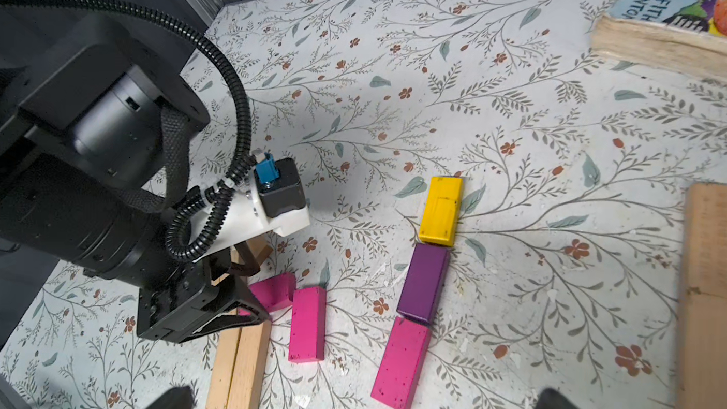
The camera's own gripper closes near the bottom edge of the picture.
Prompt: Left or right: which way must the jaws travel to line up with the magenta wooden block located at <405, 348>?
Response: right

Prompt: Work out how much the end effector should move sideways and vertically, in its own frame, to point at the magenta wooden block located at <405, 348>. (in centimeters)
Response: 3.1cm right, 12.5cm down

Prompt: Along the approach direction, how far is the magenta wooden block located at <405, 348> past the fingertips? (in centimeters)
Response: 13.7cm

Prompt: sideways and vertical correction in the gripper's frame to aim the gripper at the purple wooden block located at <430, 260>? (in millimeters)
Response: 54mm right, 81mm down

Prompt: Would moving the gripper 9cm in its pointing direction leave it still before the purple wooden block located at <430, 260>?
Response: yes

